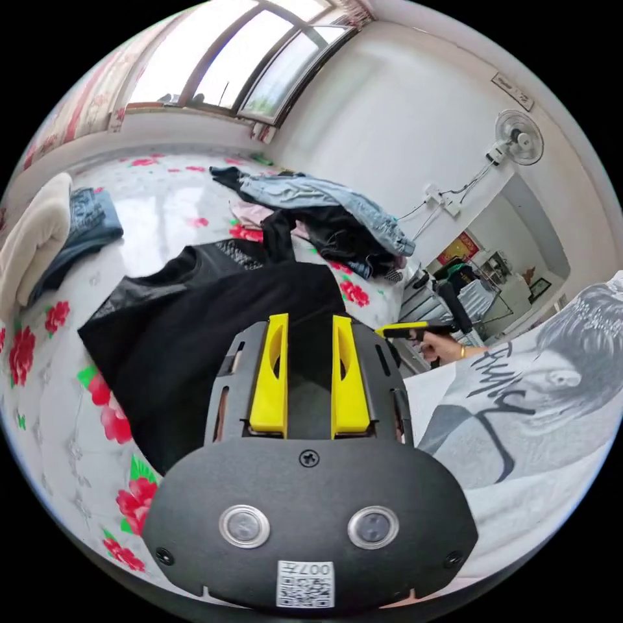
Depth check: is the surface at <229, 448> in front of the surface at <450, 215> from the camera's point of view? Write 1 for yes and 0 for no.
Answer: 1
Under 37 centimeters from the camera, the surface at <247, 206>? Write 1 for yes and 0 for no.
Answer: 0
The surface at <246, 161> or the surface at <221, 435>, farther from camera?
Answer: the surface at <246, 161>
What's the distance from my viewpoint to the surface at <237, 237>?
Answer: 51.0 centimeters
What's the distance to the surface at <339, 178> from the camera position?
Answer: 138.9 centimeters
